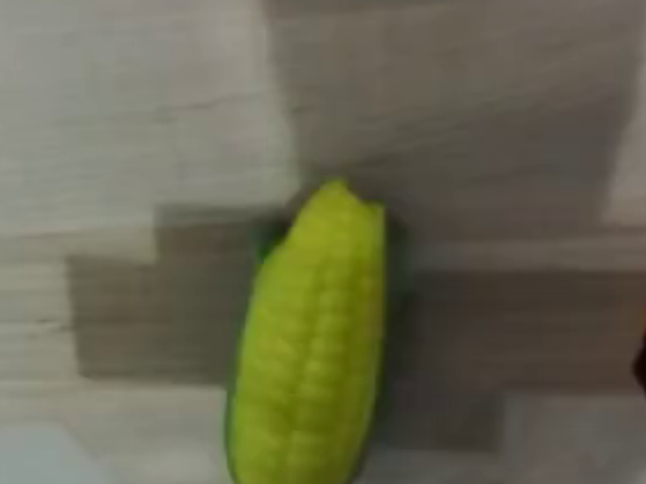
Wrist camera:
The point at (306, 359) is 3 centimetres above the table.
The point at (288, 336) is 3 centimetres above the table.
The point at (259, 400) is 3 centimetres above the table.
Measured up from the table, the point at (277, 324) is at 3 centimetres.
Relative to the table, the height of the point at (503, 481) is 0 centimetres.
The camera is 19 centimetres above the table.
